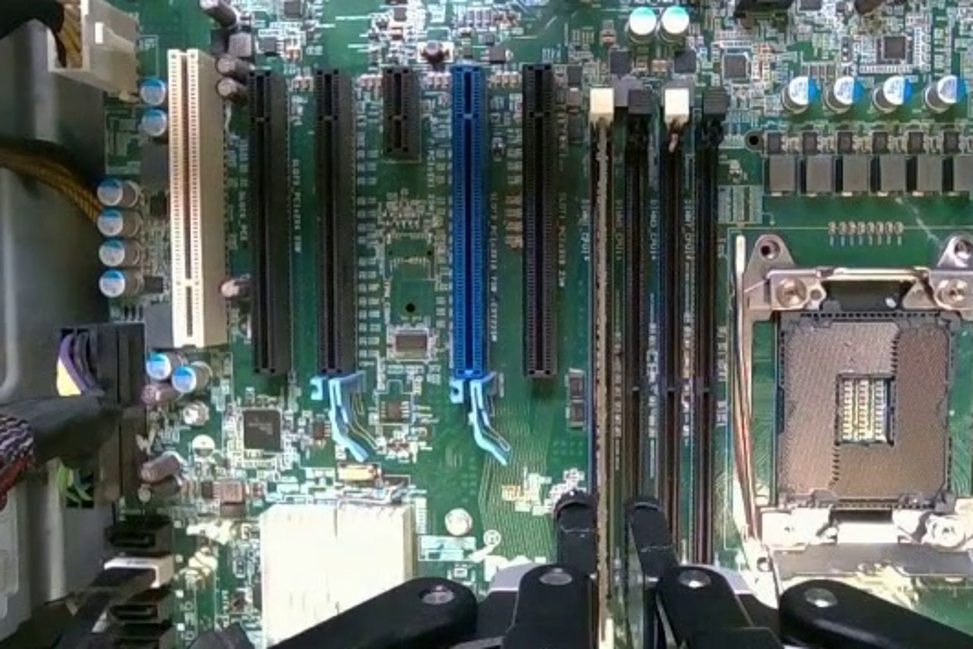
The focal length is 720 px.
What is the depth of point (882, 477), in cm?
21.1
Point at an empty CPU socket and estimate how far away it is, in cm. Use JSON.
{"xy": [873, 417], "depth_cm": 21.1}
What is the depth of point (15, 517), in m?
0.201
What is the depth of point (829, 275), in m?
0.207
